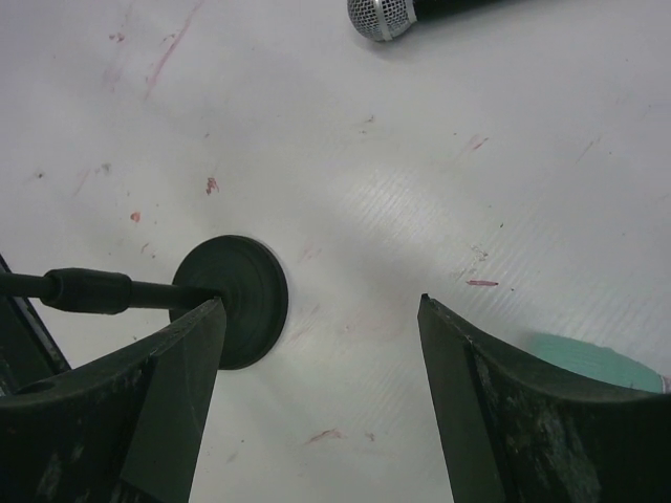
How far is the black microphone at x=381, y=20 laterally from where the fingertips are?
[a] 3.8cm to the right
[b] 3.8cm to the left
a
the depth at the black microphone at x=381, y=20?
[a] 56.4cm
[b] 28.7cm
b
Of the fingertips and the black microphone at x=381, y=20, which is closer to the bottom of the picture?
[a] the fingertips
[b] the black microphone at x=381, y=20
a
